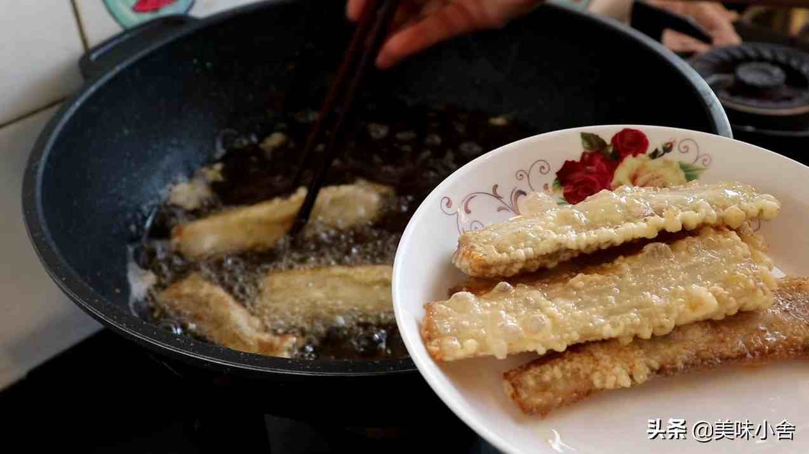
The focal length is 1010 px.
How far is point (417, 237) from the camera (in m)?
0.336
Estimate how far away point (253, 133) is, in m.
0.631
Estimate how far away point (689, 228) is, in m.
0.331
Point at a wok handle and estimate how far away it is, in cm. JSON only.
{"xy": [129, 44], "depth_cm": 55.3}
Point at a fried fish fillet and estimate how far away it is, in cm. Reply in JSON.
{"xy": [604, 298], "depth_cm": 31.7}
